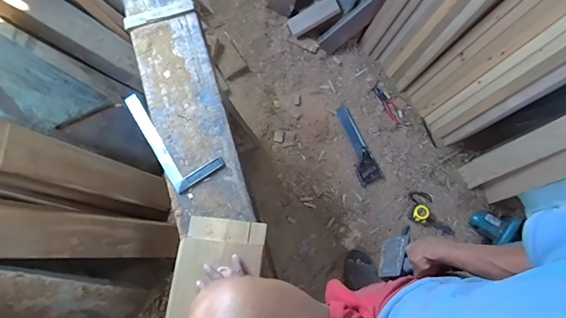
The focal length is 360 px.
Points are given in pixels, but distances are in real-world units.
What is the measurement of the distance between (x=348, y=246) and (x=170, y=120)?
0.854 m

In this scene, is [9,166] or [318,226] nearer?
[9,166]

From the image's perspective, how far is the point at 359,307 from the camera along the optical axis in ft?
2.051

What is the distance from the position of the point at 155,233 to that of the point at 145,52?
579 mm

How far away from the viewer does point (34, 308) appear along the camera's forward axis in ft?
2.927

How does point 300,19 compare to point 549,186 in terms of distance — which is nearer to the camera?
point 549,186

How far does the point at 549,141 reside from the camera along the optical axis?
1158 mm

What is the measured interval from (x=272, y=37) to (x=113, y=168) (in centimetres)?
84.6

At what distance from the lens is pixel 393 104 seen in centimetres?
153.8

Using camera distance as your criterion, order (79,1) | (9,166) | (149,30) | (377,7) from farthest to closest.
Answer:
(377,7), (79,1), (149,30), (9,166)

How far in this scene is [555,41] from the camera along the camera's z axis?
41.19 inches

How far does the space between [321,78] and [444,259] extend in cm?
107.5

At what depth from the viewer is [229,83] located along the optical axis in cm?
155.5

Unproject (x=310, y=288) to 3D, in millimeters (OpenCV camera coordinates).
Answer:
(104, 487, 1358)

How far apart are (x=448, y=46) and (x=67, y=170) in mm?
1346

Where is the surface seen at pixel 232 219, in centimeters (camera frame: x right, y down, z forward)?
(-11.6, 13.9, 83.0)

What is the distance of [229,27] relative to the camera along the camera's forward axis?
1555 millimetres

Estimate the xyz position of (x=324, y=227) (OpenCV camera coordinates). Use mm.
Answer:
(166, 273, 1433)

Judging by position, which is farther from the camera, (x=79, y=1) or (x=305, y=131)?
(x=305, y=131)

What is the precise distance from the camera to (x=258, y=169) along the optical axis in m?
1.449

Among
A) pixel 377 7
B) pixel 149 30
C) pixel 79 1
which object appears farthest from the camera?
pixel 377 7

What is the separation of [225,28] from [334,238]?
3.250ft

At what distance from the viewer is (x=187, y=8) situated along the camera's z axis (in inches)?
39.43
